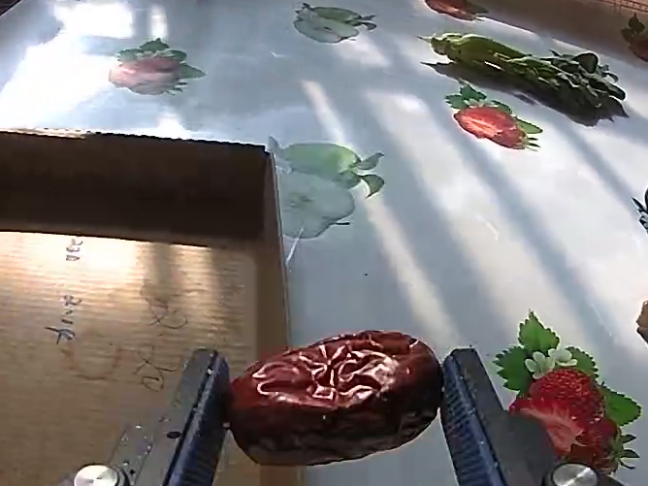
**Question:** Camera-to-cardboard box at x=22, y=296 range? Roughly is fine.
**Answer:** Around 10 inches.

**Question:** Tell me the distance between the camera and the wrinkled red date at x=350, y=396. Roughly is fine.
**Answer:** Around 4 inches.

